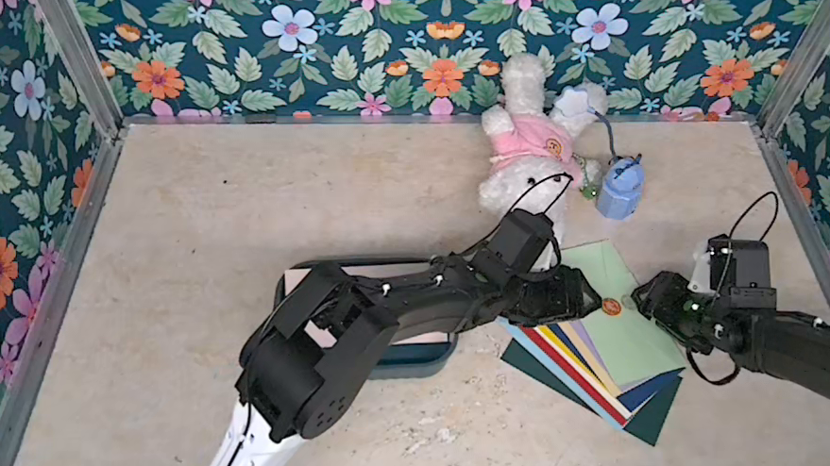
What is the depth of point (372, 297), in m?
0.613
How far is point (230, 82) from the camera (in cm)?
119.9
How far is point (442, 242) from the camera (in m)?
1.057
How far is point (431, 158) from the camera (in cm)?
116.9
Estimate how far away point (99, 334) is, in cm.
98.2
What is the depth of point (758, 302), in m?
0.757
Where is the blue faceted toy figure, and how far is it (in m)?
(624, 177), 1.034 m
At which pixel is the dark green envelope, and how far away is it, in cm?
(648, 427), 88.7 cm
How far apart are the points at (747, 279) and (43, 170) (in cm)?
99.1
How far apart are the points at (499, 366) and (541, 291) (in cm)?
14.0
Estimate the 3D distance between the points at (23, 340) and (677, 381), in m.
0.927
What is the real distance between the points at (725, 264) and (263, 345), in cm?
52.0
